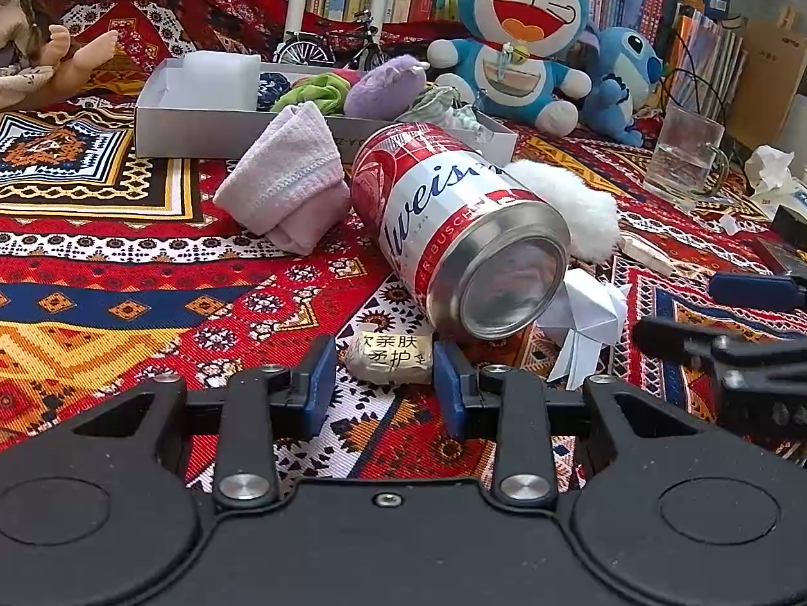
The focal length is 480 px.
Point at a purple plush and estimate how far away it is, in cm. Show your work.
Location: (392, 86)
Edges: (360, 117), (417, 60)
Apparent size = sqrt((417 - 360)**2 + (117 - 60)**2) = 81 px
Actual size ~ 6.0 cm
Depth = focal length * actual size / apparent size = 480 * 6.0 / 81 = 35.6 cm
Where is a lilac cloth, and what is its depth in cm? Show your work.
Location: (285, 190)
Edges: (256, 234), (332, 137)
Apparent size = sqrt((332 - 256)**2 + (234 - 137)**2) = 123 px
Actual size ~ 6.2 cm
Depth = focal length * actual size / apparent size = 480 * 6.2 / 123 = 24.2 cm
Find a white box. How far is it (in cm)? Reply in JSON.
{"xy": [167, 129], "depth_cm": 28.4}
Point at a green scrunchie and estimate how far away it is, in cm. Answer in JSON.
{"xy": [328, 89], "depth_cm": 34.8}
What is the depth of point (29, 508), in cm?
4.5
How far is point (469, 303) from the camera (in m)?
0.166
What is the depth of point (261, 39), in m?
0.551
